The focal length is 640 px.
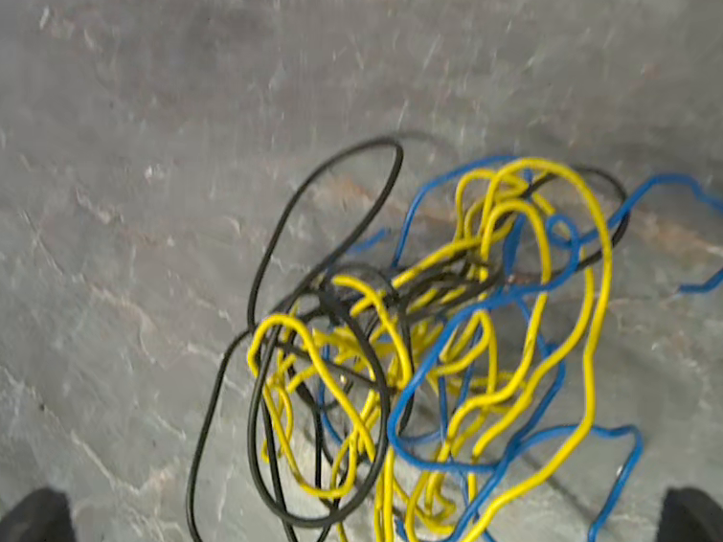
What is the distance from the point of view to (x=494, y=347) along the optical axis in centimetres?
25.8

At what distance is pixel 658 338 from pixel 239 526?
0.20 meters

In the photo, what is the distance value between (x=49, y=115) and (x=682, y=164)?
373 millimetres

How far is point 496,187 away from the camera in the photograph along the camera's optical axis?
0.860 feet

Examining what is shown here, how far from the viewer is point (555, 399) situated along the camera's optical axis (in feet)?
0.84

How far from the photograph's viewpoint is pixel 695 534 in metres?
0.10

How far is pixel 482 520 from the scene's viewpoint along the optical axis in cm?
25.4

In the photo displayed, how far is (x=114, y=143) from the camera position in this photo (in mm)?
381

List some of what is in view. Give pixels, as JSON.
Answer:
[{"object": "cables", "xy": [427, 361]}]

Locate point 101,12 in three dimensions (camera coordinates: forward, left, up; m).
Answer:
(0.400, 0.170, 0.159)

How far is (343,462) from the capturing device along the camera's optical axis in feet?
0.92

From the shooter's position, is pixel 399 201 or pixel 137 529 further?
pixel 137 529

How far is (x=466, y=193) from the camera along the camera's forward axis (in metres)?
0.28

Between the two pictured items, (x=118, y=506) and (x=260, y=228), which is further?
(x=118, y=506)

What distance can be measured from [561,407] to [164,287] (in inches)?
8.24

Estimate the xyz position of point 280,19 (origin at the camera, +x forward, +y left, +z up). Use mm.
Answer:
(332, 44, 128)

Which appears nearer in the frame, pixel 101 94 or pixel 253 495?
pixel 253 495

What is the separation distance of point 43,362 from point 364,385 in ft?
0.77
